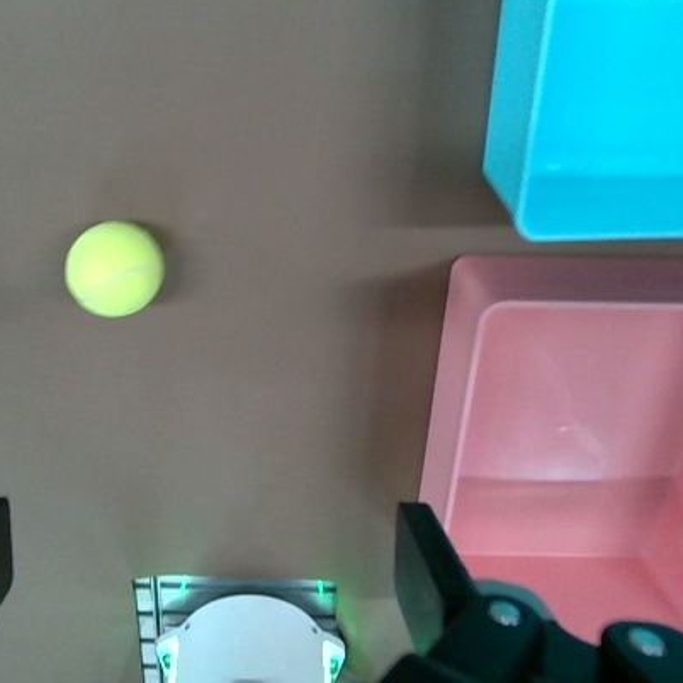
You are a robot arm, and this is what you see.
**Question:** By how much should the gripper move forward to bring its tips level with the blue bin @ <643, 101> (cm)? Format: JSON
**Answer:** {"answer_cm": 30.1}

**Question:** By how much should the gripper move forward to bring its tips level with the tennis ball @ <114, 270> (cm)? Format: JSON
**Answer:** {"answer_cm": 28.4}

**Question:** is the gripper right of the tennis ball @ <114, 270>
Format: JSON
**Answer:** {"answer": true}

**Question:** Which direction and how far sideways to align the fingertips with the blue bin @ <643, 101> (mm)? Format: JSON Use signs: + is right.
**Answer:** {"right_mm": 283}

